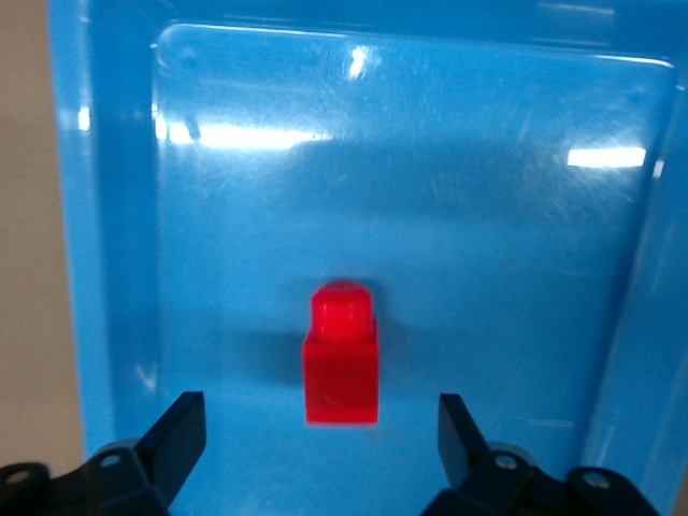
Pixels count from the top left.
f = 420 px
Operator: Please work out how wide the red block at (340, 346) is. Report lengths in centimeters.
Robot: Somewhere near 3.0 centimeters.
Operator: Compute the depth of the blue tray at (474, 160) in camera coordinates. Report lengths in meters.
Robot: That's 0.177 meters.
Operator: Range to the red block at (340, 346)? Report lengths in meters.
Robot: Roughly 0.166 meters from the viewpoint.
